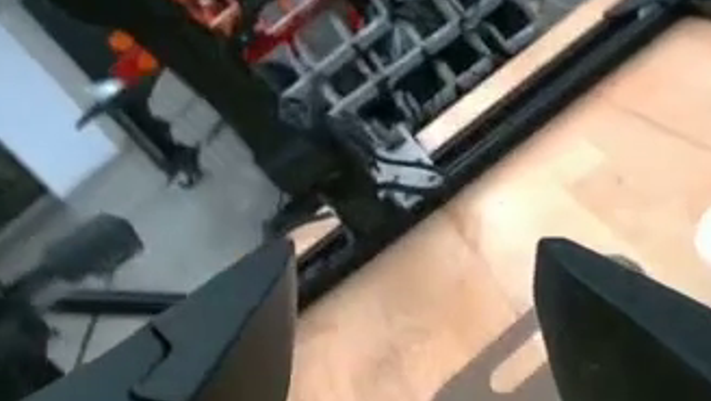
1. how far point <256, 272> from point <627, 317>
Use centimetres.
About 4.5 cm, straight-line.
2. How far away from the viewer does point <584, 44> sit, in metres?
Point <584, 44> sits about 0.715 m away.
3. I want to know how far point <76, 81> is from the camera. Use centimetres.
Close to 440.9 cm.
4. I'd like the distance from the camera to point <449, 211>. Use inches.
Its depth is about 26.8 in.
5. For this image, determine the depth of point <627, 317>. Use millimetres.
79 mm.
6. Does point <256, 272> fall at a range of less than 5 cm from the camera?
no
